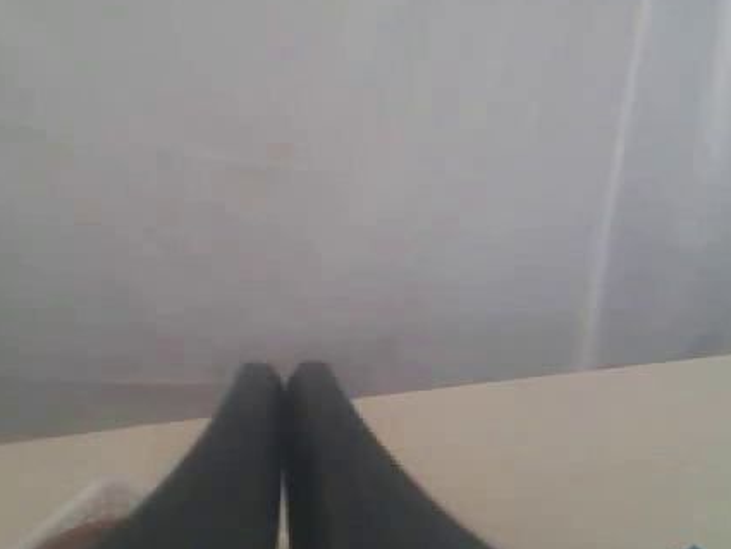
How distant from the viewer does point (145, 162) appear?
90.8cm

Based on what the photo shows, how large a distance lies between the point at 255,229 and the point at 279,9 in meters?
0.259

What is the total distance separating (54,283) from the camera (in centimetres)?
91.5

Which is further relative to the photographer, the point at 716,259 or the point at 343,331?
the point at 716,259

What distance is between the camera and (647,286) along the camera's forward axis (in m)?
1.312

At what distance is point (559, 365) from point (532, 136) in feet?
1.217

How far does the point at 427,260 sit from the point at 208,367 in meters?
0.317

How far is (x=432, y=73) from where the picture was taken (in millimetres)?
1016

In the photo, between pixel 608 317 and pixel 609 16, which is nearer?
pixel 609 16

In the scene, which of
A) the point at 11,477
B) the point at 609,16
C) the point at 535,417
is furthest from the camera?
the point at 609,16

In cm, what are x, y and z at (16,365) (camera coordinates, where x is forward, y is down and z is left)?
(93.2, 10.2, 39.1)

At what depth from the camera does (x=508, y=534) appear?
0.678 m

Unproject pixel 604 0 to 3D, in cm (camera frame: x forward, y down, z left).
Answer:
(106.9, -34.1, -29.6)

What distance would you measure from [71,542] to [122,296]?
1.864 ft

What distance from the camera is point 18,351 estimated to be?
926mm

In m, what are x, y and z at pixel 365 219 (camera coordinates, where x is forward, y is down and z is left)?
(1.064, -0.069, 0.000)

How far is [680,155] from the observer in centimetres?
123.1

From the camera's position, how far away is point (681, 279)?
4.387 feet

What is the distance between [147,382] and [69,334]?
0.120 metres

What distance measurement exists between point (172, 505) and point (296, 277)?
98.2 cm

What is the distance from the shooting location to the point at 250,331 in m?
1.061

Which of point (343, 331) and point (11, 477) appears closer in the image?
point (11, 477)

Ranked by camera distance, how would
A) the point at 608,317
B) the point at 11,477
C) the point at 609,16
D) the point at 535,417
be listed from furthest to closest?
the point at 608,317, the point at 609,16, the point at 535,417, the point at 11,477
